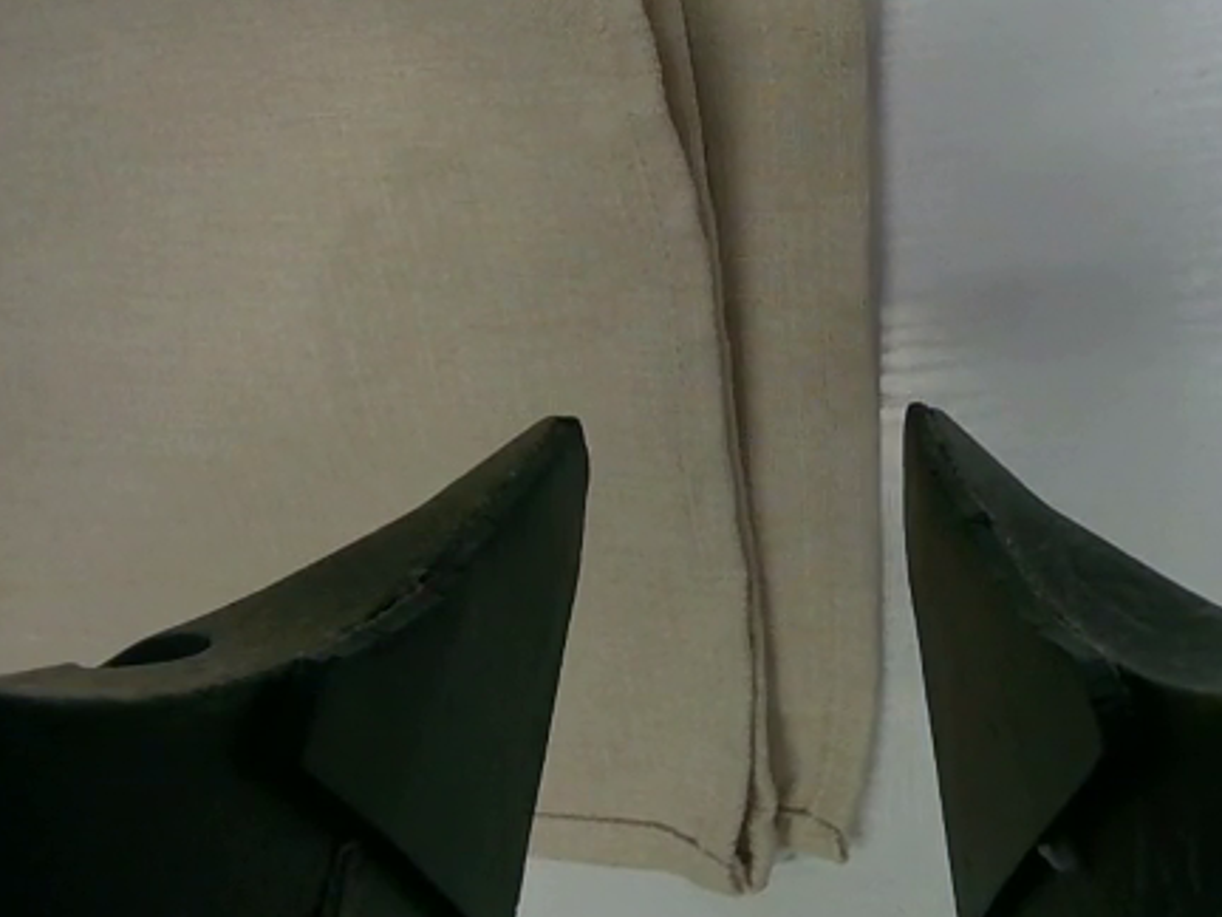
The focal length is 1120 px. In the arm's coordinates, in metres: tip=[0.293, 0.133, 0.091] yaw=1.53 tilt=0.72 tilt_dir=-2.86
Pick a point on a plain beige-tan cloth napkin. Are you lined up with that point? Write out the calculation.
Plain beige-tan cloth napkin: at (369, 89)
Spot straight below the gripper: (848, 327)
Gap right in the image: about -0.097 m
Gap up in the image: about 0.045 m
Image right, in the arm's axes = (cos(yaw), sin(yaw)) = (cos(1.53), sin(1.53)) = (0.041, 0.999)
Image up, in the arm's axes = (-sin(yaw), cos(yaw)) = (-0.999, 0.041)
Move = gap right * image right + gap up * image up = -0.097 * (0.041, 0.999) + 0.045 * (-0.999, 0.041) = (-0.049, -0.095) m
Target = tip + move = (0.293, 0.133) + (-0.049, -0.095) = (0.244, 0.038) m
Distance to move = sqrt((-0.049)^2 + (-0.095)^2) = 0.107 m
Lined up (within 0.02 m)? 0.107 >= 0.02, so no
